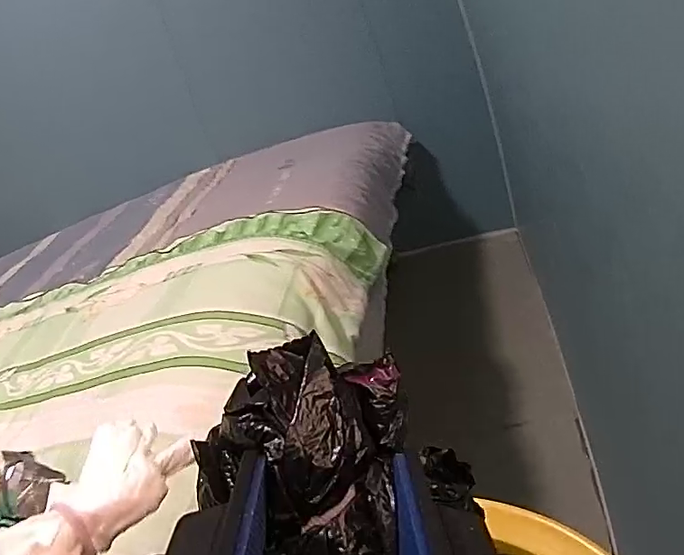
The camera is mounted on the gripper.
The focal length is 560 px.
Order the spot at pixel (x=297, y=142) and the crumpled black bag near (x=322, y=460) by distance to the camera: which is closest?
The crumpled black bag near (x=322, y=460) is the nearer one.
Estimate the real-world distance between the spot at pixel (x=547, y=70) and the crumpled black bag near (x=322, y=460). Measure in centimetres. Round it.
Roughly 66 cm in a straight line.
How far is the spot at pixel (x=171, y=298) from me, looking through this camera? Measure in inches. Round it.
That's 26 in.
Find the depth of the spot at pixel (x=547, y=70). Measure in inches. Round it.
About 25 in from the camera.
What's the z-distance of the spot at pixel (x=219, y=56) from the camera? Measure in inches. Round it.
Close to 63 in.
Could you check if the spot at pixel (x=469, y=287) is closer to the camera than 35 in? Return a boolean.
False
